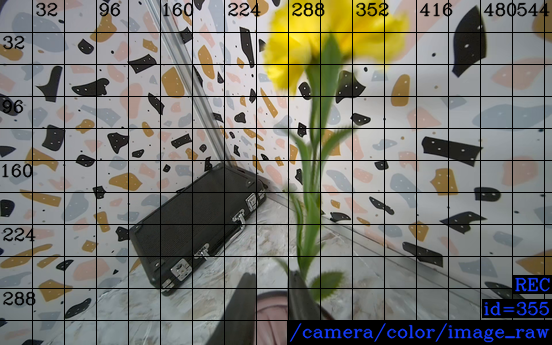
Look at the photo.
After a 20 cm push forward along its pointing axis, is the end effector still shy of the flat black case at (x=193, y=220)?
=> yes
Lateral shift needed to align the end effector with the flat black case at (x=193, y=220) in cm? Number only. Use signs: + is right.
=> -18.4
